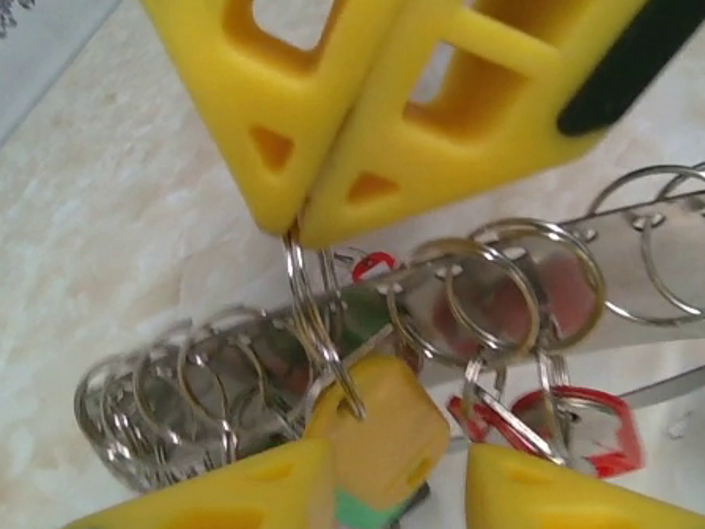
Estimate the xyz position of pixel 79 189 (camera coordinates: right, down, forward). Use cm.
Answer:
(-18.4, -5.1, 42.9)

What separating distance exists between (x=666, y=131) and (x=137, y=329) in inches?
11.08

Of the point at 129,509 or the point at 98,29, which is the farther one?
the point at 98,29

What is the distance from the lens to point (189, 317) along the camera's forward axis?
1.070ft

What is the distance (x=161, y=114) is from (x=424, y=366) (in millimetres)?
374

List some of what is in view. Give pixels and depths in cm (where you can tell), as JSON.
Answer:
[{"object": "keyring", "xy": [690, 288]}, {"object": "yellow key tag", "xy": [376, 432], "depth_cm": 11.1}, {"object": "red tag", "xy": [595, 430]}]

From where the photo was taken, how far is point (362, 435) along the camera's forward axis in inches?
4.35

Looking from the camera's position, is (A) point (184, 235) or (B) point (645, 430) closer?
(B) point (645, 430)

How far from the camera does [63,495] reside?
11.87 inches

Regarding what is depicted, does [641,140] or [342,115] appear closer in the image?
[342,115]

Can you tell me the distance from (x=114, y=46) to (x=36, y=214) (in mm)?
171

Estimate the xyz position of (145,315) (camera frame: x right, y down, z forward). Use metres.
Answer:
(-0.111, 0.027, 0.341)

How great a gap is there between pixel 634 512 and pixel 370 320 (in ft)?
0.192

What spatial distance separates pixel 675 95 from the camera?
27.6 centimetres

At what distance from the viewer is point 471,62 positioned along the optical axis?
2.57 inches

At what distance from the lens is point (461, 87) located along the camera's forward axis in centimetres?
6.7

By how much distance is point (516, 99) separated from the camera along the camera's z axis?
6.0cm

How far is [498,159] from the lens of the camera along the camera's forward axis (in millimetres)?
65
